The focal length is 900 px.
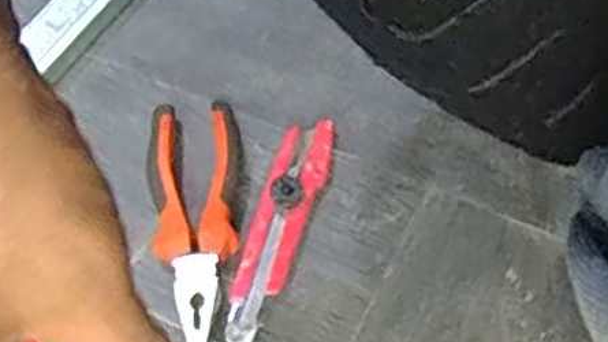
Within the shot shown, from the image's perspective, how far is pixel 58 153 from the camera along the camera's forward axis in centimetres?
22.4

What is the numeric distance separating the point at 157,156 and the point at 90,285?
0.37 m

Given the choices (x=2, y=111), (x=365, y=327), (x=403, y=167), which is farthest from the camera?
(x=403, y=167)

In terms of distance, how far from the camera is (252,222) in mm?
565

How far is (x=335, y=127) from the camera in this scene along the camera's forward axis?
60.3 centimetres

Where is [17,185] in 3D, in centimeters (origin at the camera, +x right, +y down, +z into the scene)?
(-6.8, 0.3, 21.7)

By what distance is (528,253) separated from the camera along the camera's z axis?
1.820 feet

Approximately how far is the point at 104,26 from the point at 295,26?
13.9cm

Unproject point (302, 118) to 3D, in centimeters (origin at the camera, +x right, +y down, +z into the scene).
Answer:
(-0.1, -3.5, 60.9)

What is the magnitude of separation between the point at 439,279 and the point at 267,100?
172 millimetres

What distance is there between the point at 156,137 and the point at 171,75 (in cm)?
6.1

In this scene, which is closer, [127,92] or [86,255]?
[86,255]

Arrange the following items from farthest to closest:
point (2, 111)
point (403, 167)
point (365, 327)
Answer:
1. point (403, 167)
2. point (365, 327)
3. point (2, 111)

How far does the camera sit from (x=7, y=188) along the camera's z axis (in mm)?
216

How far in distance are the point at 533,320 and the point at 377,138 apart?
0.517 ft

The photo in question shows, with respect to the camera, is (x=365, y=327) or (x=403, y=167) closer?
(x=365, y=327)

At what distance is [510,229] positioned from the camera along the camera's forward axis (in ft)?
1.85

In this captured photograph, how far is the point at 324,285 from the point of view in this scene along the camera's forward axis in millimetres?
552

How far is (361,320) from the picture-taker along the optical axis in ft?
1.77

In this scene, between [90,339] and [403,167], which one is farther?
[403,167]

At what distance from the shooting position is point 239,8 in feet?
2.21

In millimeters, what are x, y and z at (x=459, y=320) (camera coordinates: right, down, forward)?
(93, 89, 535)

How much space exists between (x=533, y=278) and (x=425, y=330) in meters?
0.07
